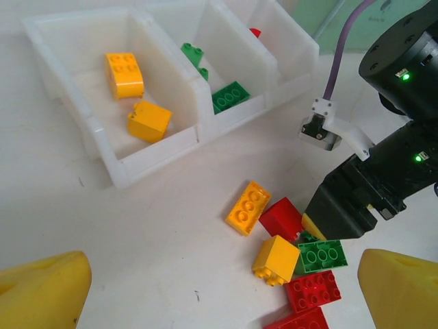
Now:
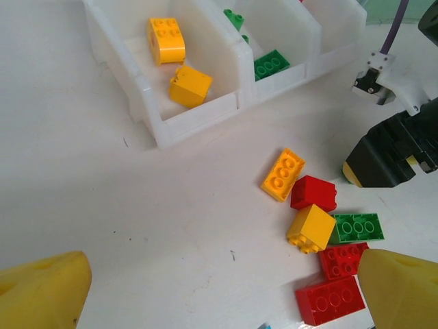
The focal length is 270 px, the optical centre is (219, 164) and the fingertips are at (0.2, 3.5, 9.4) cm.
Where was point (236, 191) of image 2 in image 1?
[200, 227]
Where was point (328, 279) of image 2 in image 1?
[295, 313]
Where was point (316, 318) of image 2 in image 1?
out of view
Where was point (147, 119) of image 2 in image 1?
[101, 159]
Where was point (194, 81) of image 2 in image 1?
[152, 116]
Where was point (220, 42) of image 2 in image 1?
[177, 78]
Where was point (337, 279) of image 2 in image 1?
[303, 312]
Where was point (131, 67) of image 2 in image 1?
[81, 107]
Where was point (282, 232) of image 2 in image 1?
[248, 265]
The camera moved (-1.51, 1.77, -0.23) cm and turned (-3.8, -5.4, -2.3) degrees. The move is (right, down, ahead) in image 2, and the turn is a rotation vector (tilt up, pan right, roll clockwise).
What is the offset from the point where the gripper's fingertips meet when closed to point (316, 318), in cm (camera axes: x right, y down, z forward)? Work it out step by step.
Match in image 1: out of view, so can't triangulate
Depth by eye ≈ 25.4 cm
Right of the camera ≈ 9.3 cm
Down from the camera ≈ 14.7 cm
Offset = (right, down, depth) − fingertips = (9.3, 14.7, 25.4) − (0.2, 3.5, 9.4) = (9.1, 11.2, 16.0) cm
Between the fingers? no
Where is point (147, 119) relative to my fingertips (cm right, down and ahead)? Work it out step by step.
Match in image 1: (101, 159)
Lens distortion: small
With the camera's turn undone = (101, 159) rotated by (3.8, 5.4, 2.3) degrees = (130, 137)
Disparity in y = 137 − 119 = 18 px
Pixels from centre = 137 − 164 = -27 px
Depth = (focal length × move down − pixels from centre × move ahead) ÷ disparity = (270 × 1.77 − (-27) × (-0.23)) ÷ 18 = (477.9 − 6.21) ÷ 18 = 471.69 ÷ 18 = 26.2 cm
Right of the camera = (x − centre x) × depth ÷ focal length = (147 − 219) × 26.2 ÷ 270 = -7.0 cm
Down from the camera = (y − centre y) × depth ÷ focal length = (119 − 164) × 26.2 ÷ 270 = -4.4 cm
Offset = (right, down, depth) − fingertips = (-7.0, -4.4, 26.2) − (0.2, 3.5, 9.4) = (-7.2, -7.9, 16.8) cm
Between the fingers? no
